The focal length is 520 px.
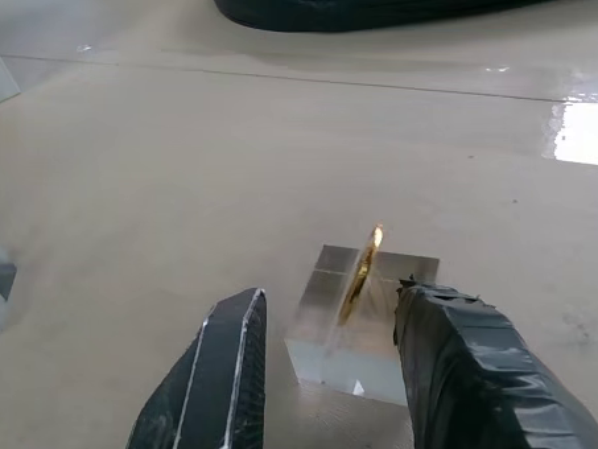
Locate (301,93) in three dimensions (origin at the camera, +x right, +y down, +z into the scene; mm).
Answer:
(1, -57, 234)

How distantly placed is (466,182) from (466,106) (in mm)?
50

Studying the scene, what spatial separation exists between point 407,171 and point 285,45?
0.422 ft

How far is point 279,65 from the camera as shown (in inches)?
10.19

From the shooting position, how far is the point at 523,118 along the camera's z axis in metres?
0.194

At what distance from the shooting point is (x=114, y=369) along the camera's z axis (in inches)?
5.34

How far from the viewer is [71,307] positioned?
156 mm

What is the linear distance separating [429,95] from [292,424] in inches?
5.92

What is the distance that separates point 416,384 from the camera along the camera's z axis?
84 millimetres

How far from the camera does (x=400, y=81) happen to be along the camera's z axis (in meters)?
0.229

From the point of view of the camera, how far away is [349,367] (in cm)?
11.1

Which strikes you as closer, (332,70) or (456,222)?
(456,222)

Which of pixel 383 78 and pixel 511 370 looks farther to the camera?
pixel 383 78

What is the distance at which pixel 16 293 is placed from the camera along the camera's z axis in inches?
6.49

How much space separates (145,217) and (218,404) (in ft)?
0.423

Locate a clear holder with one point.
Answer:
[359,326]

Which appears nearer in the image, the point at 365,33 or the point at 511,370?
the point at 511,370

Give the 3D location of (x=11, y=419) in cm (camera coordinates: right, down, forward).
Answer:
(-7.5, 5.1, 12.9)
